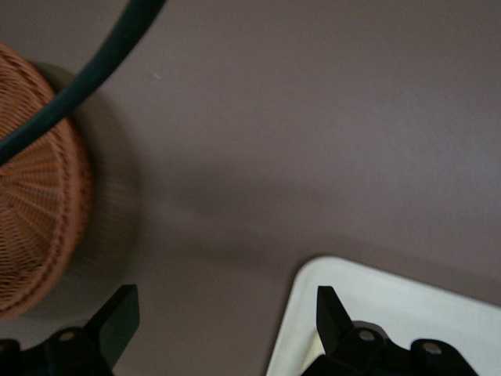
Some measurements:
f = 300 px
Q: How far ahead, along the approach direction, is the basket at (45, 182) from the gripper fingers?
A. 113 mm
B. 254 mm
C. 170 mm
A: C
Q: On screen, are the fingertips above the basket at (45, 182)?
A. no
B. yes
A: A
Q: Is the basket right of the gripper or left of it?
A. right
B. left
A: B
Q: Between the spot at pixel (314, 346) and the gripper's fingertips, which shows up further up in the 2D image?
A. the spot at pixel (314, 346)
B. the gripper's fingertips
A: B
